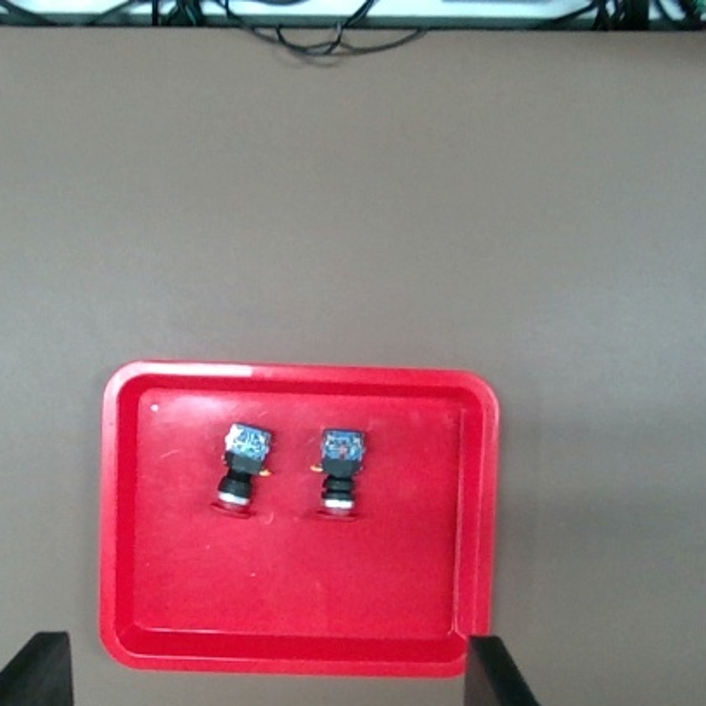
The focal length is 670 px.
The breadth of the red tray is about 33.1 cm.
